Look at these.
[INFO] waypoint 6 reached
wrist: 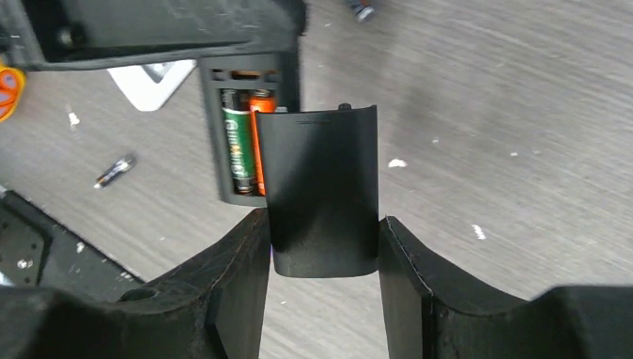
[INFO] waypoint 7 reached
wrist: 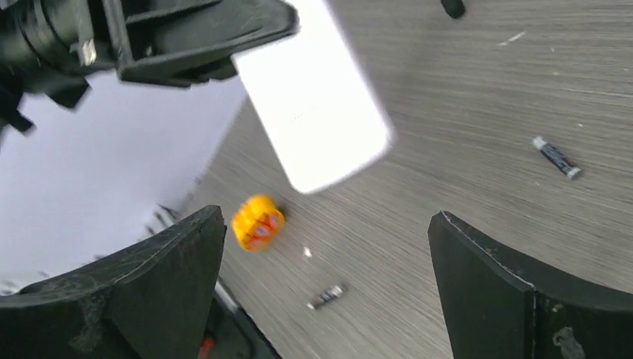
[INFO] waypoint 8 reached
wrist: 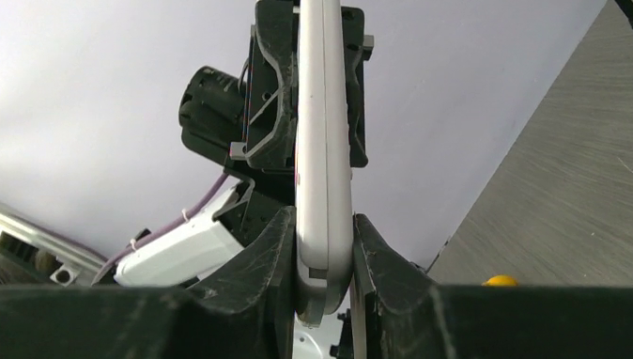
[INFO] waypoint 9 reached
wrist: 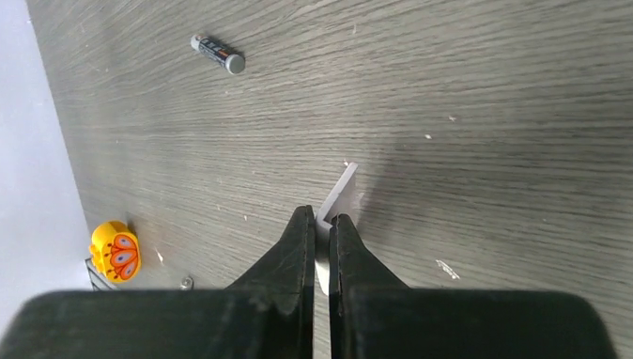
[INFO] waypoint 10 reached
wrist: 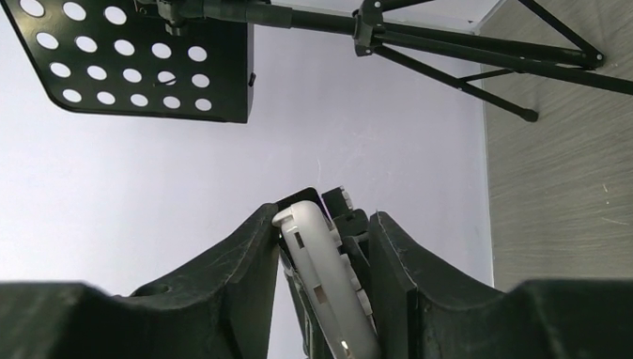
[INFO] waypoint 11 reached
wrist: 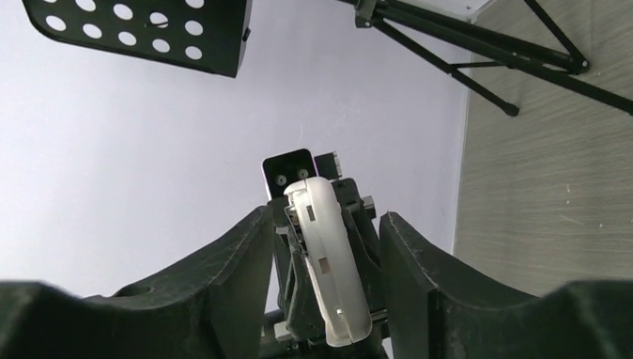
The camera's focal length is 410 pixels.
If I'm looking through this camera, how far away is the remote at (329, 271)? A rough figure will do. Roughly 12 cm.
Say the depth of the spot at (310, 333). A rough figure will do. Roughly 23 cm.
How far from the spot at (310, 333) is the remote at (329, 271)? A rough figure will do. Roughly 12 cm.
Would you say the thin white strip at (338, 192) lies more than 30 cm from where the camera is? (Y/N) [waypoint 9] N.
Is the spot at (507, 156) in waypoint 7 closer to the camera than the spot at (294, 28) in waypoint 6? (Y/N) N.
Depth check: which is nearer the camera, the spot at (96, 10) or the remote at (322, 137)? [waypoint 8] The remote at (322, 137).
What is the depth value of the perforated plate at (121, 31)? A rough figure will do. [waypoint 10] Roughly 48 cm.
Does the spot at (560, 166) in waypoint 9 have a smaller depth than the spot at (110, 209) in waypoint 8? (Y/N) Y.
